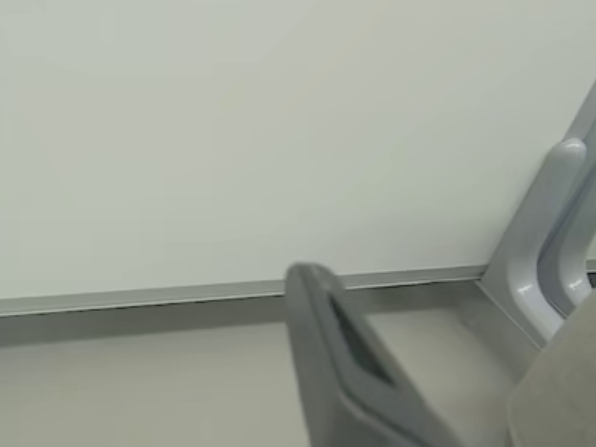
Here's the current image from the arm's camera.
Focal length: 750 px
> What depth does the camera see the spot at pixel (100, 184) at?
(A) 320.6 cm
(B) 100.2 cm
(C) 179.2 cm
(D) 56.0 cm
(D) 56.0 cm
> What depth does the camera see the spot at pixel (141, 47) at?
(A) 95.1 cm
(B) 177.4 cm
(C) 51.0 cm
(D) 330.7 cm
(C) 51.0 cm
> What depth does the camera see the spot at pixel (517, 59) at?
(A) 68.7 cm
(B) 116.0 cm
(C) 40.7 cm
(A) 68.7 cm
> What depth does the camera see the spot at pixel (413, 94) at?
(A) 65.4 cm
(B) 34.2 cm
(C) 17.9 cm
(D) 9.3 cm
(A) 65.4 cm
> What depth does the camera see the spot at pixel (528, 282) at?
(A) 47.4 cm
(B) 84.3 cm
(B) 84.3 cm
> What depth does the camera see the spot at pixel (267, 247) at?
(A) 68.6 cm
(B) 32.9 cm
(A) 68.6 cm
